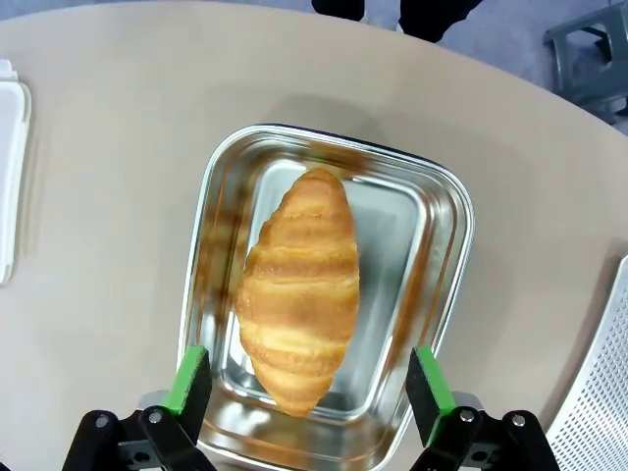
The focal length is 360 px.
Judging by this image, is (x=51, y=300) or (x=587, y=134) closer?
(x=587, y=134)

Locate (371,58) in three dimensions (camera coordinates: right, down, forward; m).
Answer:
(0.034, -0.109, 0.190)

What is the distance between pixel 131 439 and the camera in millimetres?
79

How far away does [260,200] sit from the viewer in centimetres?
21.0

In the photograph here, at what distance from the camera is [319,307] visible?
0.568 ft

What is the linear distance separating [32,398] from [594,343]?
531 mm

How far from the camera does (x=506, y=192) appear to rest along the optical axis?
0.198 meters

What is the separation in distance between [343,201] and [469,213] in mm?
65

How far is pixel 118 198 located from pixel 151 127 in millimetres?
55

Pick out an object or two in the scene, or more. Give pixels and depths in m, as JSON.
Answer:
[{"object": "steel airtight container", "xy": [447, 246], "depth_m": 0.167}, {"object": "bread", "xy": [298, 294], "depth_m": 0.173}]

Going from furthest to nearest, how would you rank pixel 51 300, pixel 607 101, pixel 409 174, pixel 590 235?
pixel 607 101 → pixel 51 300 → pixel 590 235 → pixel 409 174

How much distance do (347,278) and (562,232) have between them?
0.503ft

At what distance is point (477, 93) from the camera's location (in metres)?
0.188

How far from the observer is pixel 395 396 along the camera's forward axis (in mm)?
188

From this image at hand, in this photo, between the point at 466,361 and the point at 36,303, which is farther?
the point at 36,303

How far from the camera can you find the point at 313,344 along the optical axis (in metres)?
0.175

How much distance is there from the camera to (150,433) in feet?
0.259

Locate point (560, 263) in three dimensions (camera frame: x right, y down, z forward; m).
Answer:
(0.168, 0.014, 0.202)
